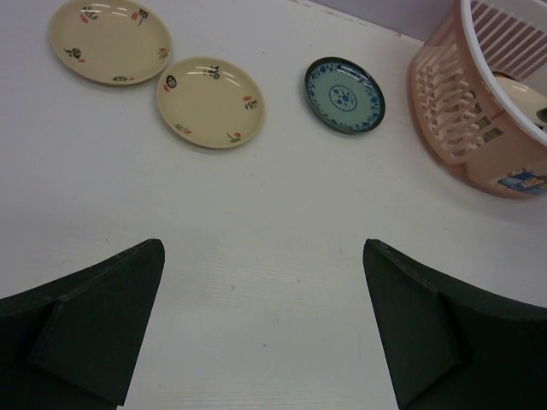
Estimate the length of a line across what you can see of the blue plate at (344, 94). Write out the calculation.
Real span ≈ 14.7 cm
Edge pixels: (309, 66), (378, 124)
Span in the image = √((378 - 309)² + (124 - 66)²) = 90 px
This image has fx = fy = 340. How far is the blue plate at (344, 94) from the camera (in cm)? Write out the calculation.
Depth = focal length × real span / span in the image = 340 × 14.7 / 90 = 55.5 cm
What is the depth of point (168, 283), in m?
0.38
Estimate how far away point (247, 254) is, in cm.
41.6
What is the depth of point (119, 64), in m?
0.45
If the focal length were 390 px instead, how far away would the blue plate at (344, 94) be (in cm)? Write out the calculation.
Depth = focal length × real span / span in the image = 390 × 14.7 / 90 = 63.7 cm
